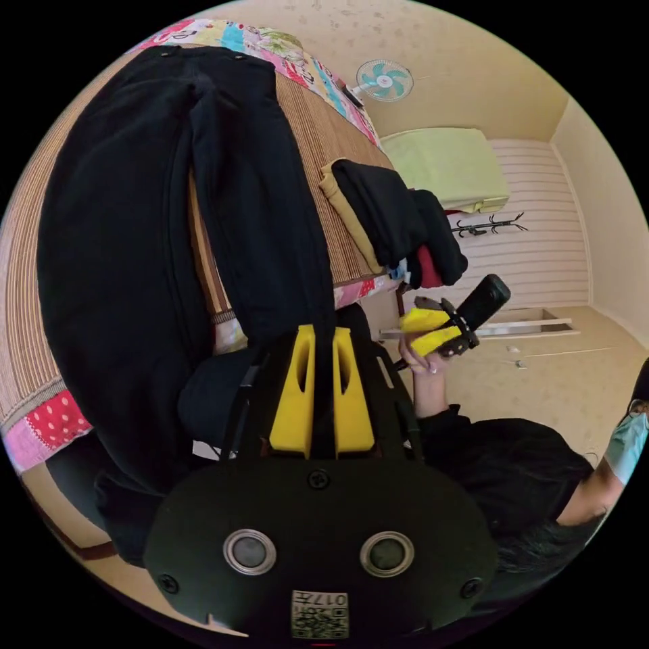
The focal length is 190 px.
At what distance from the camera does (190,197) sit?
0.171 m

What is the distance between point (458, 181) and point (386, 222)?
6.111 ft

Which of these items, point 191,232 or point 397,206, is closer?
point 191,232

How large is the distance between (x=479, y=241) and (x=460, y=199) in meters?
0.558

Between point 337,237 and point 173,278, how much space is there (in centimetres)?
34.0

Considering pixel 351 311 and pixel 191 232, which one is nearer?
pixel 191 232

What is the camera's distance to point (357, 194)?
1.183ft

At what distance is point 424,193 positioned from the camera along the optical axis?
47.2 cm

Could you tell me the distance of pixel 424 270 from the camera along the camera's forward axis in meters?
0.553

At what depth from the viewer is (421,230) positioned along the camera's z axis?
452mm

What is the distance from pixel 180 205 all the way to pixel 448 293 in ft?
8.144

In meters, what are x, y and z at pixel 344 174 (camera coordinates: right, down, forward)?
(0.040, -0.347, 0.341)

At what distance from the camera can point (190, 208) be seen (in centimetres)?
17.2

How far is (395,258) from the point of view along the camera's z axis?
0.419 m

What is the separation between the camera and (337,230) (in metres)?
0.401

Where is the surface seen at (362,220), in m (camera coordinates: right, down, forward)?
(0.085, -0.257, 0.397)

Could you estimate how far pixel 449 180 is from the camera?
4.136 feet

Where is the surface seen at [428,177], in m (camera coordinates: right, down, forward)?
(1.000, -1.493, 1.339)

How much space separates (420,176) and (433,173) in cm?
13.7

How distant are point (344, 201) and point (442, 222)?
0.342m
